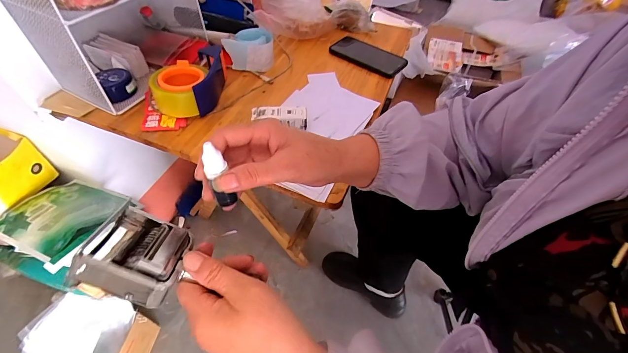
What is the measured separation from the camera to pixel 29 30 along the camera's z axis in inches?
18.32

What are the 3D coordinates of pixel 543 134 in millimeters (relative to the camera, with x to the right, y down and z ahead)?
(181, -33, 237)

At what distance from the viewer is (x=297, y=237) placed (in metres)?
0.821

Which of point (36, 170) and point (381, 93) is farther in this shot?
point (36, 170)

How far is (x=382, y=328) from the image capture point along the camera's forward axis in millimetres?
790

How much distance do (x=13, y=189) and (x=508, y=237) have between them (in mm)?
885

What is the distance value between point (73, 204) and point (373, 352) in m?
0.692

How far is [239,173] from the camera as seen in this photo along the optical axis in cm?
25.7

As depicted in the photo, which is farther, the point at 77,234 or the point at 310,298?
the point at 310,298

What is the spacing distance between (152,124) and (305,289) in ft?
1.920

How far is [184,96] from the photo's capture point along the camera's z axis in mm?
481

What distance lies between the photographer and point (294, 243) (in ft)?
2.672

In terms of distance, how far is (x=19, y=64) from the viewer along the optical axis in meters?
0.506

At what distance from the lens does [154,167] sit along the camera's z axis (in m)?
0.848

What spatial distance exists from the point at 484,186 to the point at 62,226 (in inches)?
28.28

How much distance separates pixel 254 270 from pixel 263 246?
670mm

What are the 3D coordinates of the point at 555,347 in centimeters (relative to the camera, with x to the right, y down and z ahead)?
(16.8, 11.9, 20.9)

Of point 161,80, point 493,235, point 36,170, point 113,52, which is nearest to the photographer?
point 493,235

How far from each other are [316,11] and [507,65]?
2.996ft

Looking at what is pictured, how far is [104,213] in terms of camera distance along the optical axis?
0.620m

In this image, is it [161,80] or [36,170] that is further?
[36,170]

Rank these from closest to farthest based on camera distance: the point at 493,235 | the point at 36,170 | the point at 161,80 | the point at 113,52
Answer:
the point at 493,235 < the point at 161,80 < the point at 113,52 < the point at 36,170

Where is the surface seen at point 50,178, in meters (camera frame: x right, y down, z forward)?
(-0.622, 0.005, 0.711)
